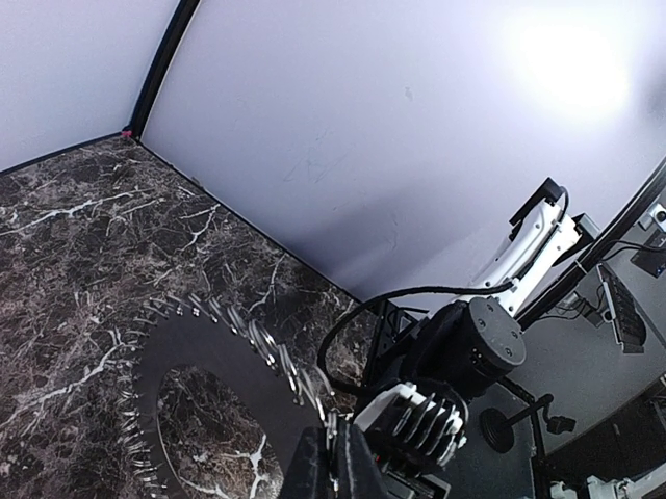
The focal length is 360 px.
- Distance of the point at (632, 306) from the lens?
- approx. 66.4 cm
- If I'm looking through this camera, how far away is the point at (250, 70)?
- approx. 66.2 cm
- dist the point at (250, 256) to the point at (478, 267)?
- approx. 47.3 cm
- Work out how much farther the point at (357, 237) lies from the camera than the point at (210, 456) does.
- approx. 41.2 cm
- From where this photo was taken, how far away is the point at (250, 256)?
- approx. 65.7 cm
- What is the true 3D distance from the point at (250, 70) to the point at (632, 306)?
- approx. 106.7 cm
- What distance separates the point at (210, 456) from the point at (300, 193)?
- approx. 54.6 cm
